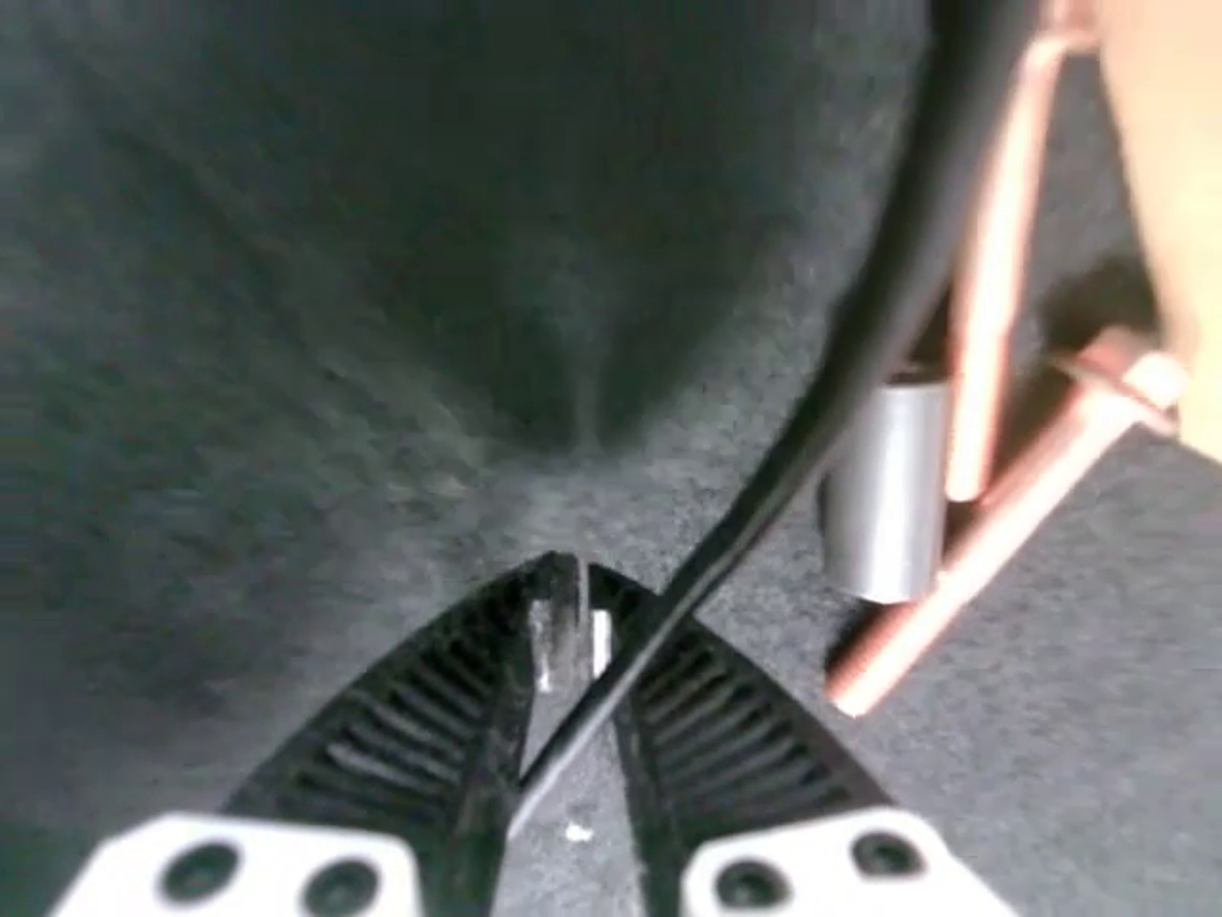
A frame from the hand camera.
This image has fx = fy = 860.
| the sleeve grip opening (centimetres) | 1.8 |
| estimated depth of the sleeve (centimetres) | 12.6 |
